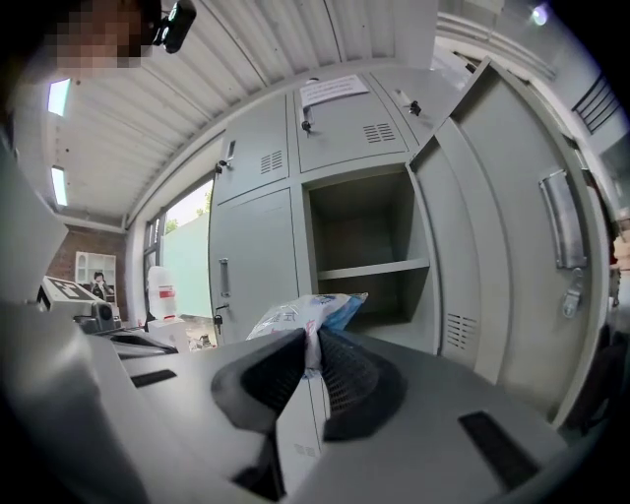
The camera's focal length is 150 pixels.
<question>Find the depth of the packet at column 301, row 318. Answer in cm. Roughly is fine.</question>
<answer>Roughly 12 cm.</answer>
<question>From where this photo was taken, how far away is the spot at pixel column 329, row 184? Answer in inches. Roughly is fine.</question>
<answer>Maybe 13 in.</answer>
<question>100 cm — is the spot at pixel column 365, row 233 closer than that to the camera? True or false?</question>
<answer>True.</answer>
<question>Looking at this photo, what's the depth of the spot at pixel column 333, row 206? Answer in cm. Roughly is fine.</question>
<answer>Estimated at 50 cm.</answer>
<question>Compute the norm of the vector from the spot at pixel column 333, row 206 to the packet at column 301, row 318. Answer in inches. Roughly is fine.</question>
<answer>Looks like 17 in.</answer>
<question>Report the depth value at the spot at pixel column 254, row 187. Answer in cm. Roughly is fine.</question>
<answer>I'd say 37 cm.</answer>
